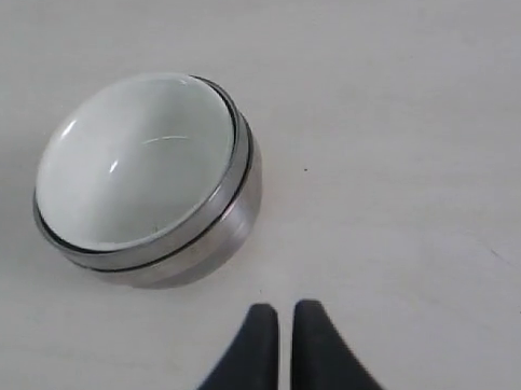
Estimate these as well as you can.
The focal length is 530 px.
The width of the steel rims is 140 mm.
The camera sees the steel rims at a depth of 314 mm.
